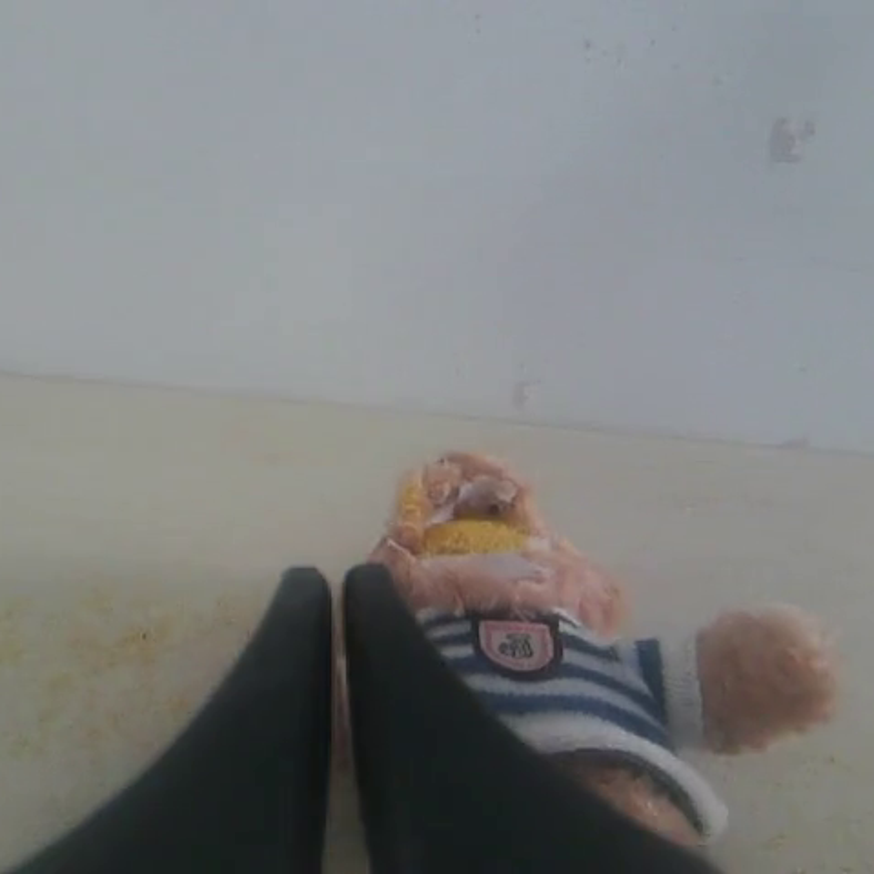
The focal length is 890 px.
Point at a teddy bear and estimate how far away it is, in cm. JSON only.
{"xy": [538, 630], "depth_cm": 33.7}
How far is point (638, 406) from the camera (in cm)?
70.5
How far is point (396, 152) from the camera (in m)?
0.623
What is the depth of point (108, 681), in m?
0.404
